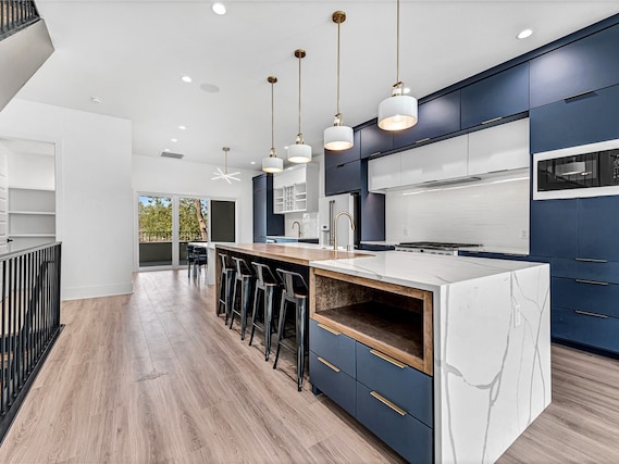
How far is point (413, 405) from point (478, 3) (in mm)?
2935

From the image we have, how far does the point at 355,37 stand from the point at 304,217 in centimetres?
513

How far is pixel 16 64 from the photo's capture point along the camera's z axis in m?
2.48

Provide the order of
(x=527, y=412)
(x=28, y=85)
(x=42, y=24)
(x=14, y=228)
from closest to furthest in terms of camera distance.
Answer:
1. (x=527, y=412)
2. (x=42, y=24)
3. (x=28, y=85)
4. (x=14, y=228)

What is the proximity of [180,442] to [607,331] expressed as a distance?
3357 millimetres

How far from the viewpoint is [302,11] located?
2.48 meters

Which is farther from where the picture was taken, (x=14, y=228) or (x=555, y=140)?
(x=14, y=228)

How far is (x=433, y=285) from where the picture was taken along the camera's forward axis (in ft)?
3.93

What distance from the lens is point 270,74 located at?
138 inches

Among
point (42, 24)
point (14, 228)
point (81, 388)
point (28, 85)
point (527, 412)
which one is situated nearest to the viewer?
point (527, 412)

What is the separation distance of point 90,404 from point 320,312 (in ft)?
5.21

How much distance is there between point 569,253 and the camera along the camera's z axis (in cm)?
280

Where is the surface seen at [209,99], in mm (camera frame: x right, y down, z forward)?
(-1399, -1852, 4188)

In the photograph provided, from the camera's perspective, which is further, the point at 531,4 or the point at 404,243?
the point at 404,243

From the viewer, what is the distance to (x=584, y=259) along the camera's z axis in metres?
2.70

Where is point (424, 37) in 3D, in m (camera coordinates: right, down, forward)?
(1.08, -1.82, 2.84)

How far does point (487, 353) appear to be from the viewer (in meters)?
1.37

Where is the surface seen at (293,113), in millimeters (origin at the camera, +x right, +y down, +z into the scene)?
(-257, -1840, 4676)

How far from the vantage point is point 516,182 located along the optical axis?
11.9 feet

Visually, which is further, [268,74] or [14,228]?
[14,228]

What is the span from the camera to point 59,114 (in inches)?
175

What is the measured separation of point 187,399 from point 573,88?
4041 millimetres

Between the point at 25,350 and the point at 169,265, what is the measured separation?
587cm
